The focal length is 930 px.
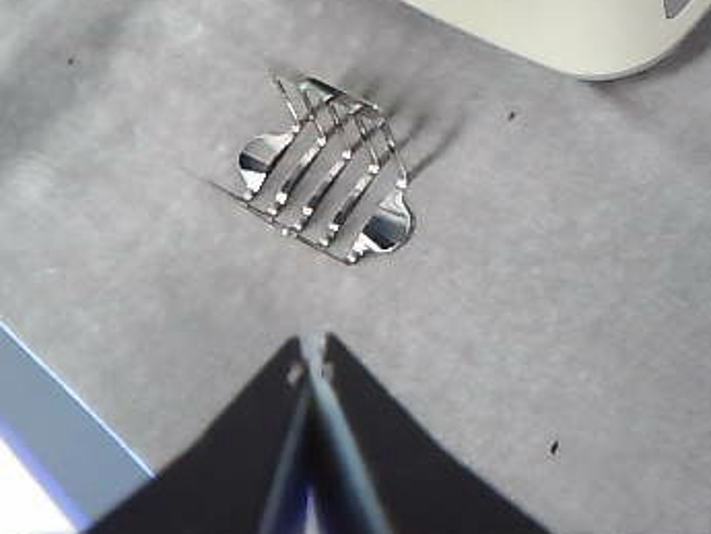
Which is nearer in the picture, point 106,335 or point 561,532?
point 561,532

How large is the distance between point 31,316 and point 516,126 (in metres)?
0.29

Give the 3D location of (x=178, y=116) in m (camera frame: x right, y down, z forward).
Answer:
(-0.107, -0.090, 0.549)

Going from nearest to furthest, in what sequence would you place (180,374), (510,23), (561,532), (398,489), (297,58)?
1. (398,489)
2. (561,532)
3. (510,23)
4. (180,374)
5. (297,58)

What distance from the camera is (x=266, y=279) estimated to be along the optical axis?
492 millimetres

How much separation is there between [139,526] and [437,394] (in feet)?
1.20

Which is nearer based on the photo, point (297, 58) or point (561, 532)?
point (561, 532)

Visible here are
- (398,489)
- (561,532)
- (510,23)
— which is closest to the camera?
(398,489)

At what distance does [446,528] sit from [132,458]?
429mm

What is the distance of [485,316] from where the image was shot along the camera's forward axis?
446 millimetres

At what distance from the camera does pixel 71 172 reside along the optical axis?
0.56 meters

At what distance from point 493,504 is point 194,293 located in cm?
42.8

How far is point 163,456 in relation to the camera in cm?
48.1

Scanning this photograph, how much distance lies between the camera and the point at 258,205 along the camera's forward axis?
1.666ft

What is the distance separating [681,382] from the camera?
40.8 cm

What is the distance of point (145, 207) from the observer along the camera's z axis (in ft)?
1.75

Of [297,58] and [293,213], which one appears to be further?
[297,58]

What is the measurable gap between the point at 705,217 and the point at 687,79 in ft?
0.23

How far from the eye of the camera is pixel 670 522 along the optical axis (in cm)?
39.3

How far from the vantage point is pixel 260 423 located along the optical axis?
102mm

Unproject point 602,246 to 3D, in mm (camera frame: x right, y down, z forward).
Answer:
(114, -10, 437)

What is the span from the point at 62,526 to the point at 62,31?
31.8cm

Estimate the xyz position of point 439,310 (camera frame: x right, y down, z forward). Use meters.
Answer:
(0.041, 0.021, 0.454)
